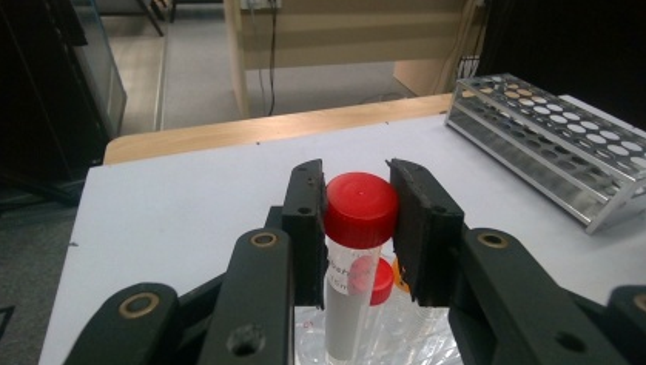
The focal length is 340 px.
* **viewer distance to the red-capped tube located at (360, 210):** 0.10 m.
* **viewer distance to the spot at pixel (528, 113):** 0.41 m.
* **viewer distance to the spot at pixel (346, 19):** 1.52 m.
